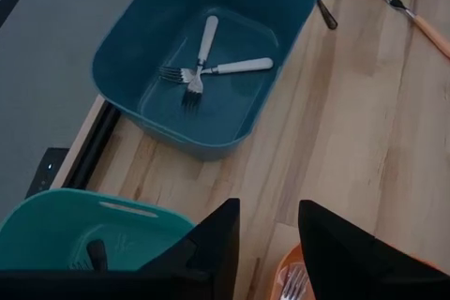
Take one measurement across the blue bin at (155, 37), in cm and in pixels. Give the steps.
Actual span ≈ 21.5 cm
Edges: (125, 10), (272, 83)
Span in the image = √((272 - 125)² + (83 - 10)²) = 164 px
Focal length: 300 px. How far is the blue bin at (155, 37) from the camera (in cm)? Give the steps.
Depth = focal length × actual span / span in the image = 300 × 21.5 / 164 = 39.3 cm
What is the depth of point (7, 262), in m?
0.270
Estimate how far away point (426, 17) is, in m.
0.535
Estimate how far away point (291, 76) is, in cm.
47.1
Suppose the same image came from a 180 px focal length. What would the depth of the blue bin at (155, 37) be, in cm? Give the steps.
Depth = focal length × actual span / span in the image = 180 × 21.5 / 164 = 23.6 cm
